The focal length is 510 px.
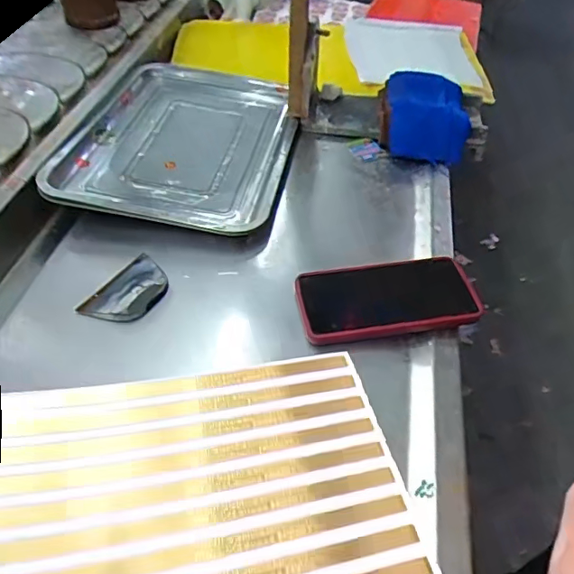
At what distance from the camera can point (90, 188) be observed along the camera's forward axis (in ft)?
1.854

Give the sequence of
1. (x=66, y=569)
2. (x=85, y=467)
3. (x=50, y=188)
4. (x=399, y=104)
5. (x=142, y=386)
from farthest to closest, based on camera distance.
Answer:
(x=399, y=104) > (x=50, y=188) > (x=142, y=386) > (x=85, y=467) > (x=66, y=569)

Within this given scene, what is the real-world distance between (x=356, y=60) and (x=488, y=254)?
92.3cm

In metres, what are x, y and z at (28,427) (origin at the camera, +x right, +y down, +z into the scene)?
(-0.130, 0.070, 0.254)

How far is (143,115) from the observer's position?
2.302 feet

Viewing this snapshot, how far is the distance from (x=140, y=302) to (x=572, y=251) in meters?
1.808

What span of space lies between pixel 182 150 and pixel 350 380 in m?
0.446

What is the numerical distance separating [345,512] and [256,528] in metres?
0.043

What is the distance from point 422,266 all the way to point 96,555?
1.302ft

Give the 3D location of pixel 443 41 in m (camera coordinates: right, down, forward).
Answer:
(0.326, -0.512, 1.052)

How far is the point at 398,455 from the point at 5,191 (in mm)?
470

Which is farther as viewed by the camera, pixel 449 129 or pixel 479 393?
pixel 479 393

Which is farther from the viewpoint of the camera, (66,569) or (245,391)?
(245,391)

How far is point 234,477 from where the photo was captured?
253 mm

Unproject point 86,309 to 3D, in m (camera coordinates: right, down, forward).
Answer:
(-0.190, 0.021, 0.477)

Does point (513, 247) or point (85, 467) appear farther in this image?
point (513, 247)

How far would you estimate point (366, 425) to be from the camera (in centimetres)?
27.9

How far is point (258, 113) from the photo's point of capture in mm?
734

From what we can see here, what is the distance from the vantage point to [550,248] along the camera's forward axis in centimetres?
175.7

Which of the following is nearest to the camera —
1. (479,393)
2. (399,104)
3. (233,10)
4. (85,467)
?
(85,467)

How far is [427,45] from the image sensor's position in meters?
1.055

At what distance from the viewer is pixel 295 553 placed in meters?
0.231

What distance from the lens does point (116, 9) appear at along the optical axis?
90.7cm
